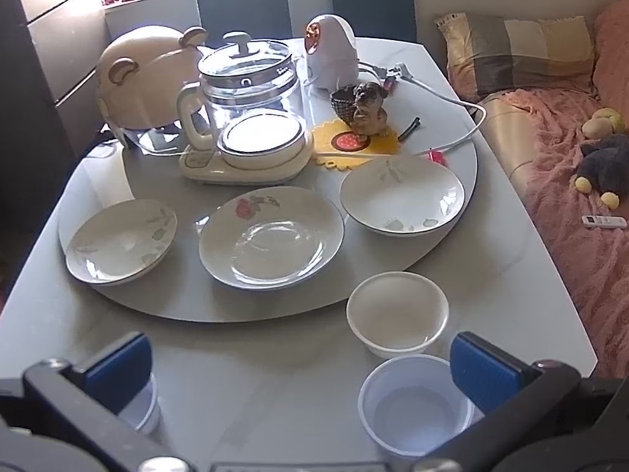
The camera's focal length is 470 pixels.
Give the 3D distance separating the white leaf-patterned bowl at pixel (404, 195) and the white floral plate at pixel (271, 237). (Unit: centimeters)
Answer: 21.9
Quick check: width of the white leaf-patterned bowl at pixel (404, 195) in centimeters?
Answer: 18.2
